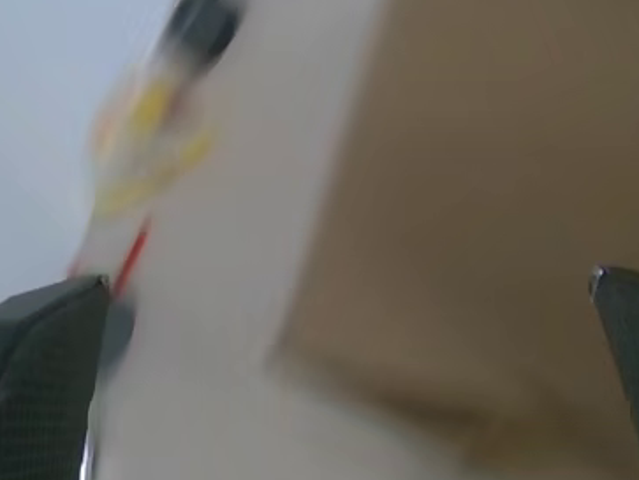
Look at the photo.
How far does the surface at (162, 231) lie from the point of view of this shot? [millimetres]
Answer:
The surface at (162, 231) sits about 498 mm away.
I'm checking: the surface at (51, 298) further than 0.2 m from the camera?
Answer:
nope
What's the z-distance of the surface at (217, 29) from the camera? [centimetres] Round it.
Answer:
About 54 cm.
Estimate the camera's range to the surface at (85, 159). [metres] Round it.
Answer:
Somewhere near 0.64 m.
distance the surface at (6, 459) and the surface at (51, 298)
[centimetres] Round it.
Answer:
I'd say 2 cm.
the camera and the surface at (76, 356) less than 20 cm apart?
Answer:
yep
